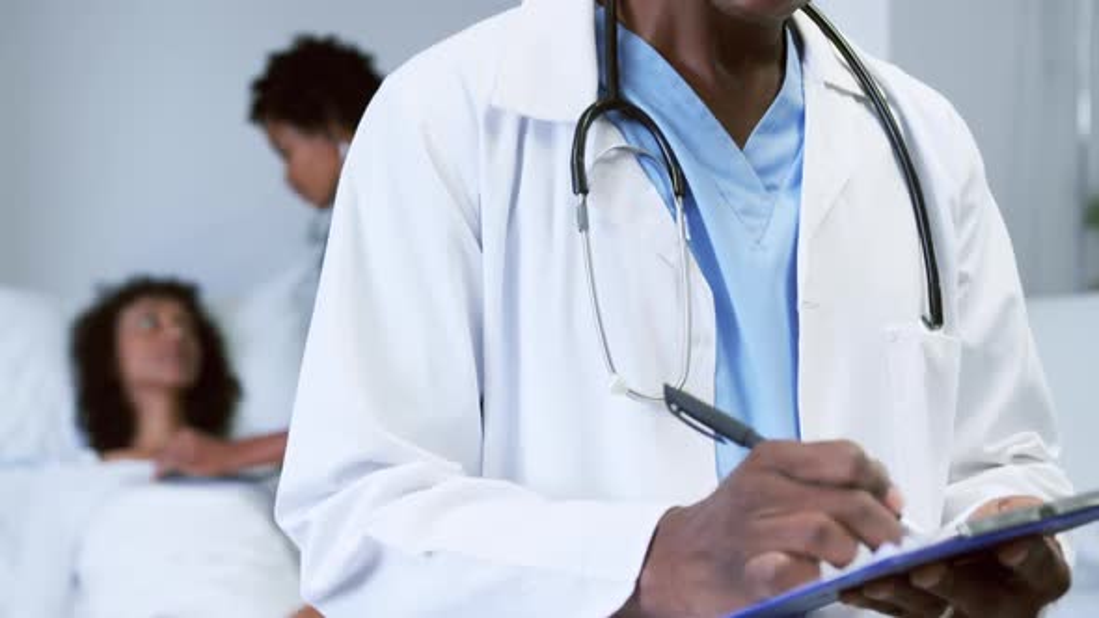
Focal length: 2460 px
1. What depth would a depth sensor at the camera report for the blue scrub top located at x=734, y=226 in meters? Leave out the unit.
2.12
